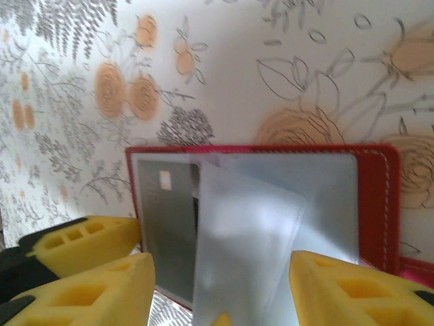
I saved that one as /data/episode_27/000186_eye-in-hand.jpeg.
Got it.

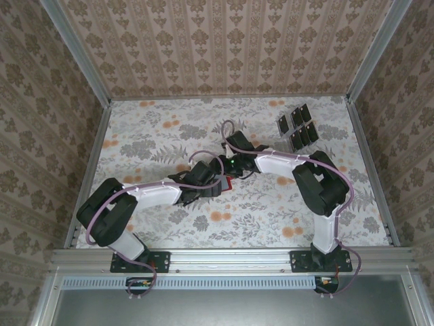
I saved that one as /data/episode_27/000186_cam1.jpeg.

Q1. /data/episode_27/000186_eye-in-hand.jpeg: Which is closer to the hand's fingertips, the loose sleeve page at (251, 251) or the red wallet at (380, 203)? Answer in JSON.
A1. {"answer": "loose sleeve page"}

